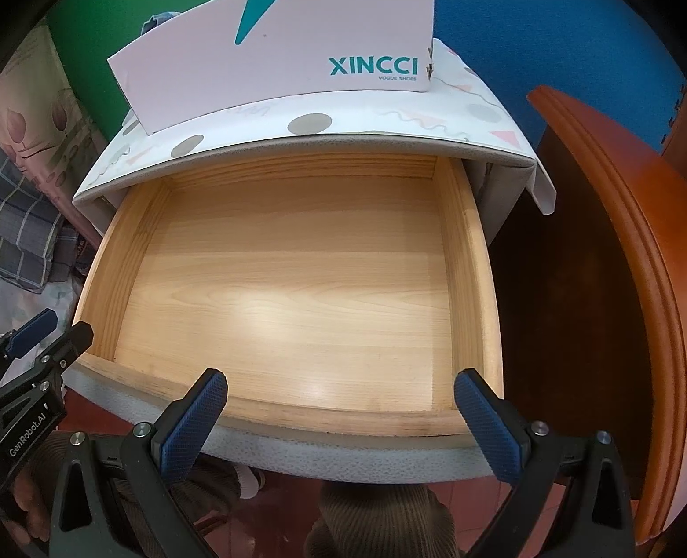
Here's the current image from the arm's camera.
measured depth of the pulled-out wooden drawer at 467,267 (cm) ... 19
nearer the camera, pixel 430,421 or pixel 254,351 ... pixel 430,421
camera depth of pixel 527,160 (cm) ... 14
